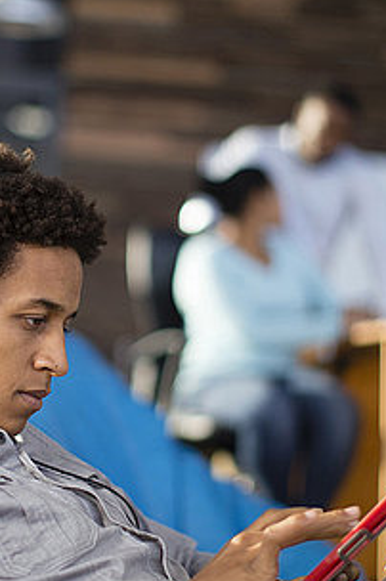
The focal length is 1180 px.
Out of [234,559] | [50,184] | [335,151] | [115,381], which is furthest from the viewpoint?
[335,151]

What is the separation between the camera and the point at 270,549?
1157 mm

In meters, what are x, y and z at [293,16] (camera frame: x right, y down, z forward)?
(0.56, -1.53, 6.69)

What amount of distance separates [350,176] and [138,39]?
2.05 metres

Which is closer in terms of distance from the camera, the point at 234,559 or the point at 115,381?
the point at 234,559

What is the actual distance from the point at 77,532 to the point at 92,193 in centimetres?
519

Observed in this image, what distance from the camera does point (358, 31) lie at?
6740 millimetres

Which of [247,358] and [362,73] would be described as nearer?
[247,358]

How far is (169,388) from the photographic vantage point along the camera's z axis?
3892 millimetres

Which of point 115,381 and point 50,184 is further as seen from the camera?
point 115,381

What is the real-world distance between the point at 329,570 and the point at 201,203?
278 cm

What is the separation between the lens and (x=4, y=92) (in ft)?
22.4

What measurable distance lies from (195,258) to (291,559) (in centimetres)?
173

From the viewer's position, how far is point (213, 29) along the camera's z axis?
6.62m

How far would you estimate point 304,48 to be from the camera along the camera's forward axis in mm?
6656

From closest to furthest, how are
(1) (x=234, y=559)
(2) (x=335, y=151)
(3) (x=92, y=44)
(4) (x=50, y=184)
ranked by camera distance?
(1) (x=234, y=559)
(4) (x=50, y=184)
(2) (x=335, y=151)
(3) (x=92, y=44)

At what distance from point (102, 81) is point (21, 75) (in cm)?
56

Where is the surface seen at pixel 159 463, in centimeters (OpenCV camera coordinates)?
(-7, 37, 252)

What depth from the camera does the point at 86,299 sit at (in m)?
6.21

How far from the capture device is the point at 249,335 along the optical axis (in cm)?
379

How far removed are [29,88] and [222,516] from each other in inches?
184

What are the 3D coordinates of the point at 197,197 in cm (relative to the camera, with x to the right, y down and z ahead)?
(2, -31, 399)

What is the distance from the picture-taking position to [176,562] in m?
1.45
